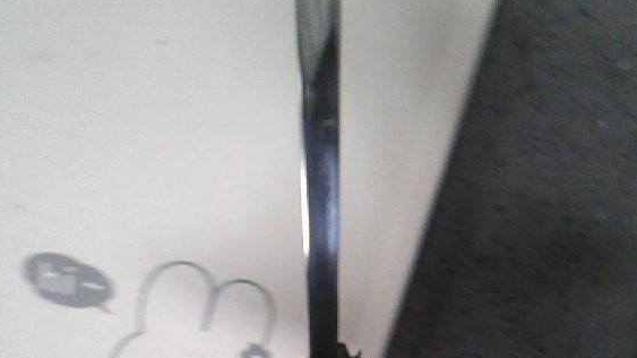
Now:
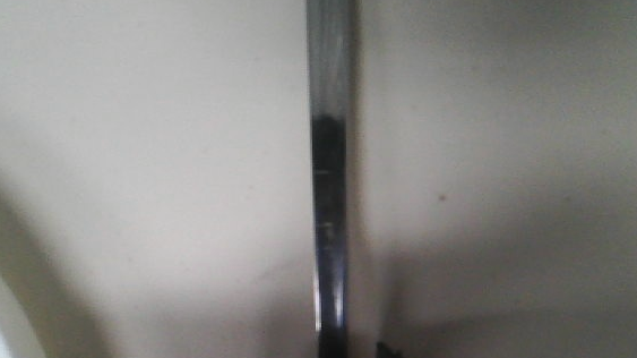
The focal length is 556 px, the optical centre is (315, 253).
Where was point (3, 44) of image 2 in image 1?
out of view
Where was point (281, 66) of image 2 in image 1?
out of view
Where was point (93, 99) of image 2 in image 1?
out of view
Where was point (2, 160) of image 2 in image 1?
out of view
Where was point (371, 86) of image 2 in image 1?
out of view
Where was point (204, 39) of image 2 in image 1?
out of view
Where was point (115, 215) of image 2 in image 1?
out of view
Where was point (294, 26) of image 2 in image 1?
out of view
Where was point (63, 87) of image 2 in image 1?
out of view
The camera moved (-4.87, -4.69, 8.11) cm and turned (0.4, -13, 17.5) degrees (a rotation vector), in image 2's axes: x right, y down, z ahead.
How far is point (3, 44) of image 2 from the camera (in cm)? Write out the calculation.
Same point in image 1: out of view, so can't triangulate
Depth ~ 13.1 cm
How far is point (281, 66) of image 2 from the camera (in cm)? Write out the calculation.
Same point in image 1: out of view, so can't triangulate
Depth ~ 12.0 cm
